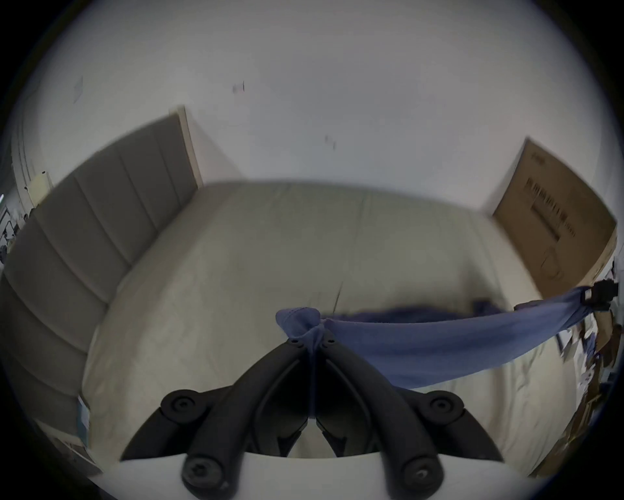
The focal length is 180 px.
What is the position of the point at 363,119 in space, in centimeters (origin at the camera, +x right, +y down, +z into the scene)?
(17.6, -44.8, 51.2)

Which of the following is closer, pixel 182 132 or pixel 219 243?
pixel 219 243

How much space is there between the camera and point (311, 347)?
0.290ft

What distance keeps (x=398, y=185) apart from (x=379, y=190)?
96 millimetres

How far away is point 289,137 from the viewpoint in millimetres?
591

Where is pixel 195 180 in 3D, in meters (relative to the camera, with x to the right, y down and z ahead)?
(-0.520, -0.313, 0.677)

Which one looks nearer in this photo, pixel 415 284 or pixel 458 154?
pixel 415 284

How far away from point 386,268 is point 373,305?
104mm

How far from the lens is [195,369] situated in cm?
23.3

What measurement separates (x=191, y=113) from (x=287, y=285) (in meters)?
0.771

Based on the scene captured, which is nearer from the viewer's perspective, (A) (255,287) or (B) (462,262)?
(A) (255,287)

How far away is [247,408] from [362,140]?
717 millimetres

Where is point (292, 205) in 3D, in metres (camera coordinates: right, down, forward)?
(-0.062, -0.140, 0.561)

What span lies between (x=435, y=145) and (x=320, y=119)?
44.2cm

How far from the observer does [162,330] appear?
0.887ft

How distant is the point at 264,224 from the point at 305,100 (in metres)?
0.443

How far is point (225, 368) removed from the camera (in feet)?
0.798

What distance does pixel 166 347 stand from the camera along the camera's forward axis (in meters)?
0.249

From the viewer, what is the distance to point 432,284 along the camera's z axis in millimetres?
369

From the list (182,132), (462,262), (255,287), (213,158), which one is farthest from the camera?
(213,158)

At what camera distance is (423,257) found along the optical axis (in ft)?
1.404

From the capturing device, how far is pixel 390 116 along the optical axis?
487 mm

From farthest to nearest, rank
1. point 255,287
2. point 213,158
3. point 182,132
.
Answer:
1. point 213,158
2. point 182,132
3. point 255,287
